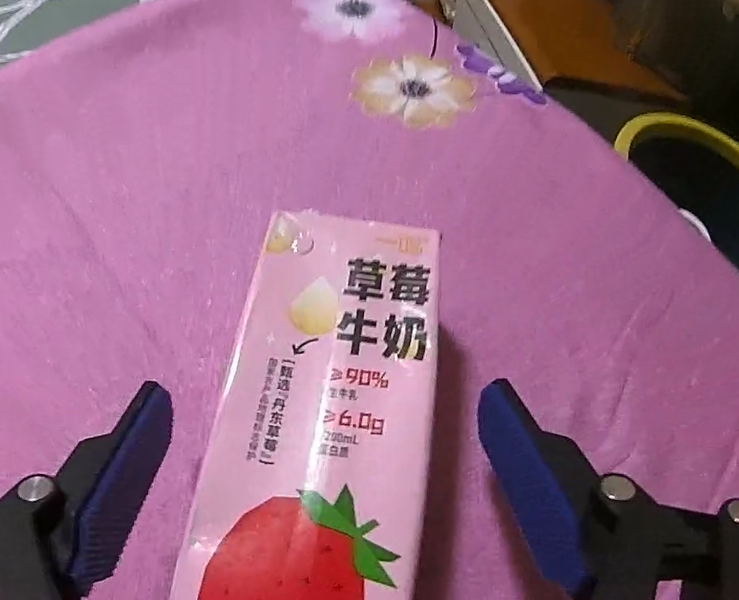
(1) I'd like to know the distance between the surface at (380, 267) and the surface at (42, 217). (Unit: inches) Just the number.
Solution: 5.9
(2) Give me the direct distance from the surface at (50, 201) to the surface at (501, 12). (Unit: inches) Just the number.
Solution: 31.3
(3) please estimate depth for the surface at (42, 217)
(Unit: inches) Just the number.
Solution: 6.7
(4) Would you say the surface at (685, 371) or the surface at (380, 267) is farther from the camera?
Solution: surface at (685, 371)
(5) Which of the surface at (490, 373) and the surface at (341, 469) is the camera farther from?
Solution: surface at (490, 373)
(6) Which lies at the greater depth: the surface at (50, 201) or the surface at (501, 12)?
Solution: surface at (501, 12)
